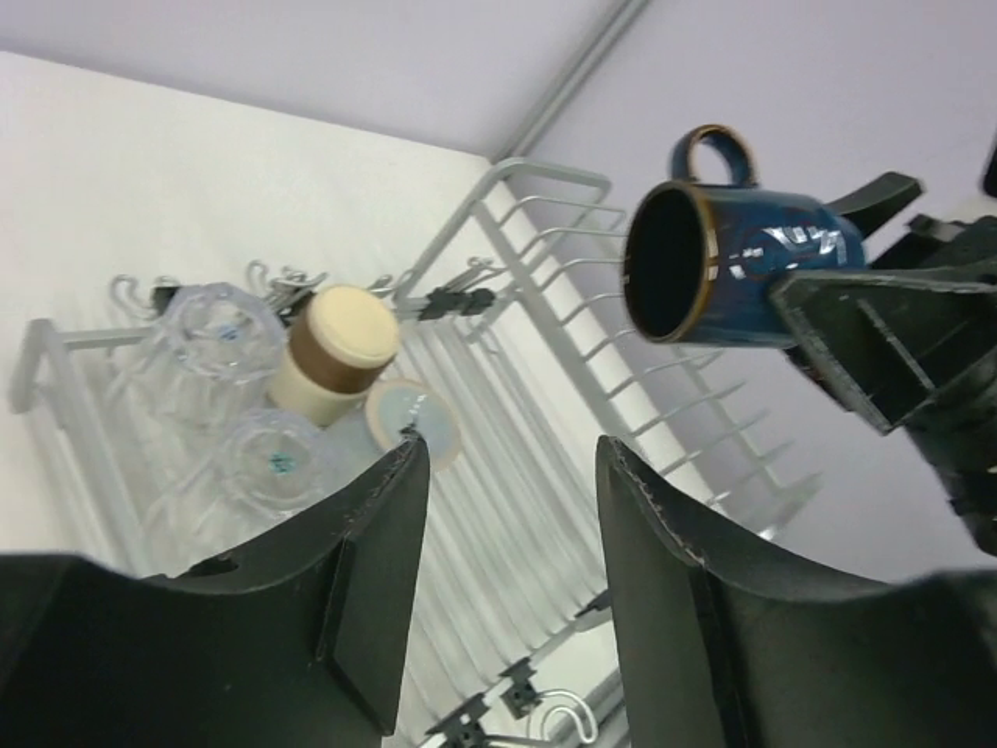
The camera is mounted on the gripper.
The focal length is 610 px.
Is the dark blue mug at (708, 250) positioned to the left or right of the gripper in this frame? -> Right.
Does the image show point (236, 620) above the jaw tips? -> No.
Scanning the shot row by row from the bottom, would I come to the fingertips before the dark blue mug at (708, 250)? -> Yes.
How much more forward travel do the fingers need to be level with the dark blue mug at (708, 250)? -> 8.9 centimeters.
